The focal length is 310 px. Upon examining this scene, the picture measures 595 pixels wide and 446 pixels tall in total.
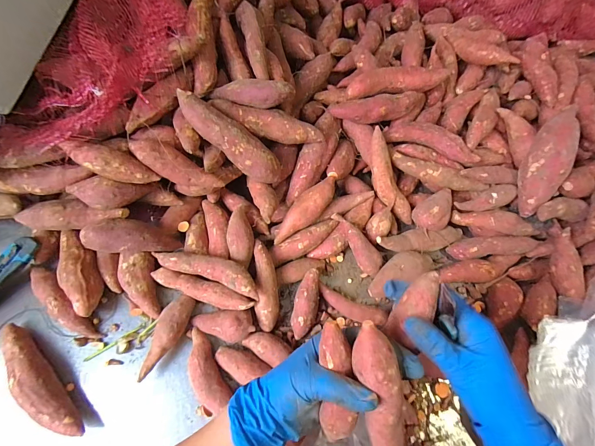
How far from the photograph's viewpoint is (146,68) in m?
0.419

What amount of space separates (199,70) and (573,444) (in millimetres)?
685

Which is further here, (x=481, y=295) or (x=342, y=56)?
(x=342, y=56)

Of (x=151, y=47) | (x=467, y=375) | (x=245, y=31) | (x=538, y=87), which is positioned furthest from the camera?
(x=538, y=87)

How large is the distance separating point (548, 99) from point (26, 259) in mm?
911

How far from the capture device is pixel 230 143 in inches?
17.72

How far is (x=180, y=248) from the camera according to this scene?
50.9cm

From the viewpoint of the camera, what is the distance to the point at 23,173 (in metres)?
0.441

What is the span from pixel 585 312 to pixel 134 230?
0.632 meters

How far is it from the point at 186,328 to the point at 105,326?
0.413ft

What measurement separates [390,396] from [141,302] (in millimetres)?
376

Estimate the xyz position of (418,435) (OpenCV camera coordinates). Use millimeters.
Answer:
(164, 290, 424)

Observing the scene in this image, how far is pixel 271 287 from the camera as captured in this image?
0.463m

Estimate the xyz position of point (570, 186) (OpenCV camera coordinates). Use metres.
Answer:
(0.412, -0.055, 0.472)

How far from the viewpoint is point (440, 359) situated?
0.826ft

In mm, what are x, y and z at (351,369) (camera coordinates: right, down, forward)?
(45, 122, 259)

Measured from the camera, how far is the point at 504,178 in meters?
0.509

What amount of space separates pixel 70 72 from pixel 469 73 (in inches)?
25.66

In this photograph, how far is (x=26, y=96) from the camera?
0.478m

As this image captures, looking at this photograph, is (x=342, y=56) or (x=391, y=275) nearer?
(x=391, y=275)

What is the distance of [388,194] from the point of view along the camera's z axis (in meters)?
0.521

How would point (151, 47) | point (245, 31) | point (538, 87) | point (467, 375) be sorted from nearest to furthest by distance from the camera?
point (467, 375) → point (151, 47) → point (245, 31) → point (538, 87)
